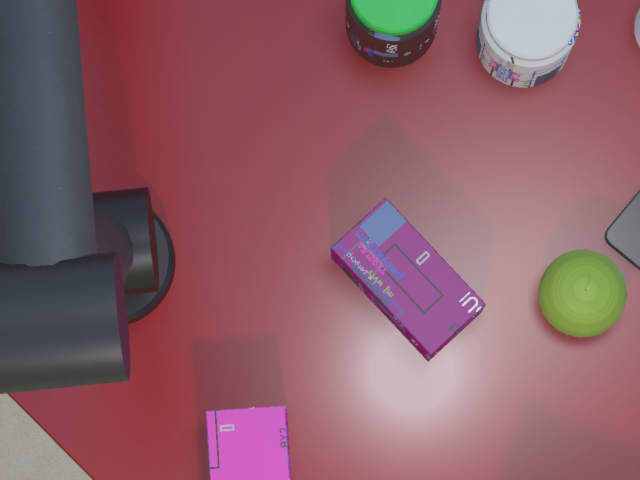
Camera-to-spot at x=411, y=233 range? Use feet. Return JSON.
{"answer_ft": 7.1}
How far is the box at x=407, y=279 from where the picture was taken? Use feet. Return JSON.
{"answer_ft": 7.1}
How distant is the spot at x=637, y=228 from the box at x=407, y=279? Use feet. Return JSON.
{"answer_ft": 0.7}
distance from camera to the spot at x=193, y=289? Use feet. Return JSON.
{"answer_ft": 7.3}
What's the length of the vector from the spot at x=310, y=422 to the spot at x=61, y=423? Use feet. Return JSON.
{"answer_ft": 0.7}
Where along the depth axis is the spot at x=614, y=240, counting from the camera? Use feet. Return JSON.
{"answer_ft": 7.3}
distance from camera to the spot at x=637, y=228? Use feet. Return JSON.
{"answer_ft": 7.3}
From this vantage point, how far off is the spot at x=137, y=311? Use feet. Return JSON.
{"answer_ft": 7.2}
